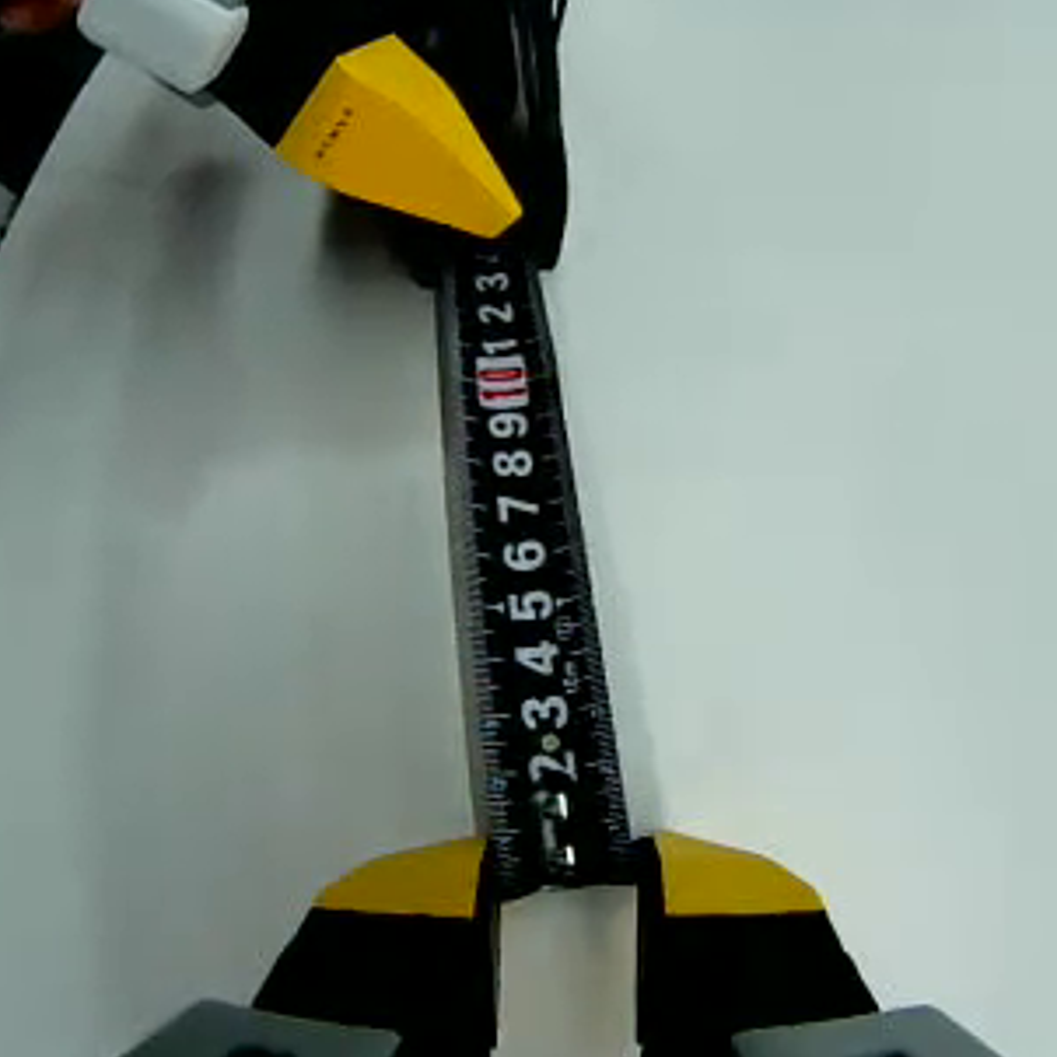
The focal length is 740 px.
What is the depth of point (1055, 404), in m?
0.156
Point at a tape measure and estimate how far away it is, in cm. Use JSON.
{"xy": [551, 789], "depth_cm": 10.7}
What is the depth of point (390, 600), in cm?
14.6
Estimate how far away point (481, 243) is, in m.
0.165
